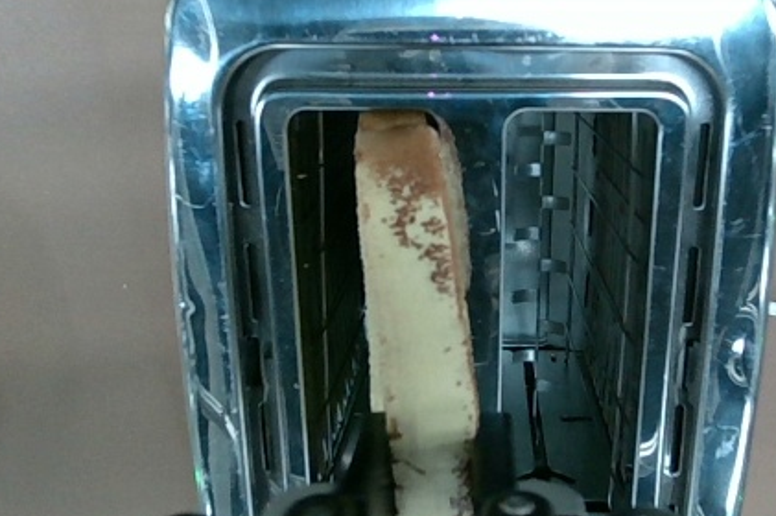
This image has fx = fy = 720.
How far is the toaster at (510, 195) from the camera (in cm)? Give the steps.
Physical size ≈ 14.8 cm
Edges: (170, 188), (774, 201)
Size in the image = sqrt((774 - 170)^2 + (201 - 188)^2) = 604 px
Depth = focal length * physical size / size in the image = 720 * 14.8 / 604 = 17.6 cm
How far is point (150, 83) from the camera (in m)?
0.344
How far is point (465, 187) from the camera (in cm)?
17.3
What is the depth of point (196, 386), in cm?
18.7
